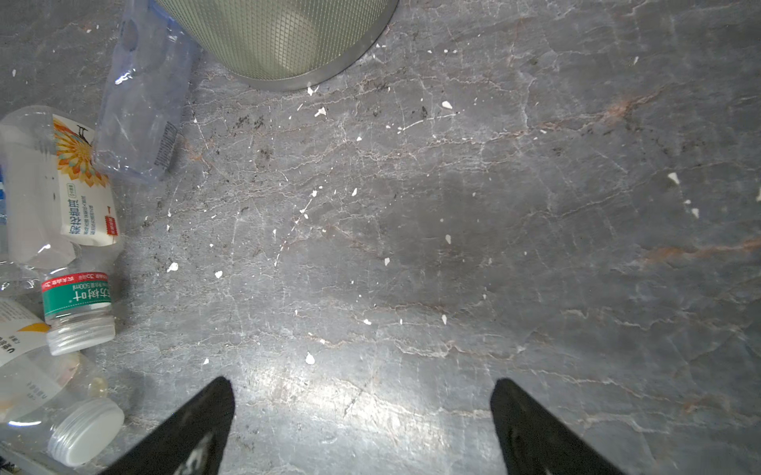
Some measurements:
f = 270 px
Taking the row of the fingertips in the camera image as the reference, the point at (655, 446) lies below it.
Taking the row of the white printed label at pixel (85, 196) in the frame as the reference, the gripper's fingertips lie below it.
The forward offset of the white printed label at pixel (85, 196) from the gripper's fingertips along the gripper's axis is 6.8 in.
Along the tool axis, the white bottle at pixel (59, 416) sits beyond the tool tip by 2.7 in.
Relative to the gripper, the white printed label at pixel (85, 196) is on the left.
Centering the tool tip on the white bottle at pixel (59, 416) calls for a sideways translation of 9.3 in to the left.
